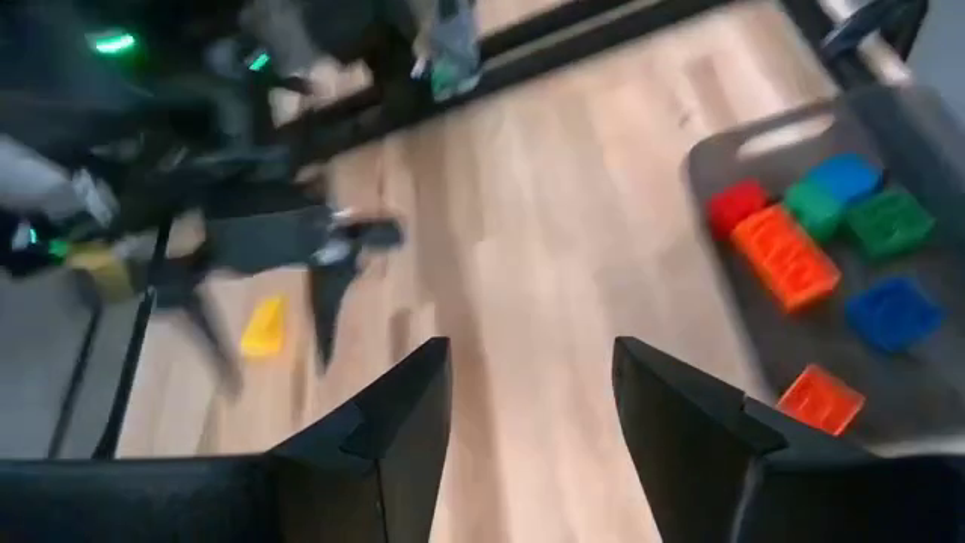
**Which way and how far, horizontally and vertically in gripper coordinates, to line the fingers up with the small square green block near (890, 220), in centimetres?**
24.2 centimetres to the right, then 2.3 centimetres down.

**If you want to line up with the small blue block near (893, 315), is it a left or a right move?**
Right.

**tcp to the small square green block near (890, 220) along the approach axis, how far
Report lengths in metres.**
0.205 metres.

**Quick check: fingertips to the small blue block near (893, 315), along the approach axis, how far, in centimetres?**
16.4 centimetres.

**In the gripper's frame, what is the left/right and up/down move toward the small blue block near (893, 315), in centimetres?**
22.6 centimetres to the right, then 7.0 centimetres down.

